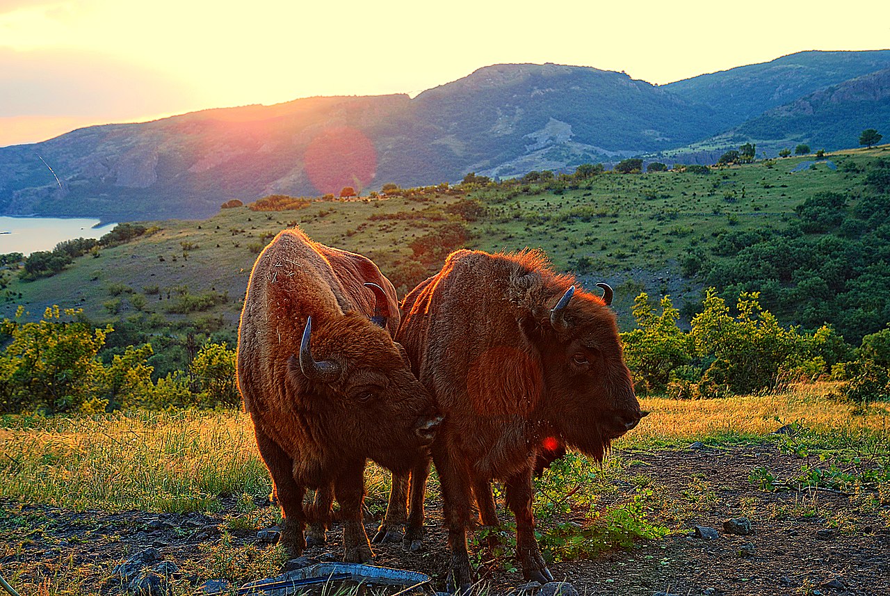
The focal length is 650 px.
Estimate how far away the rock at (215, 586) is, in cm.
460.2
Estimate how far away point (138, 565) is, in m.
4.980
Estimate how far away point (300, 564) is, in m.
5.176
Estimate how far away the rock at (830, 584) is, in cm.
475.0
